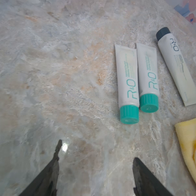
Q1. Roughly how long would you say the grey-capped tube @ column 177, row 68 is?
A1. 17.4 centimeters

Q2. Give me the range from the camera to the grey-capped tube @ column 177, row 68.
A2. 23.0 centimeters

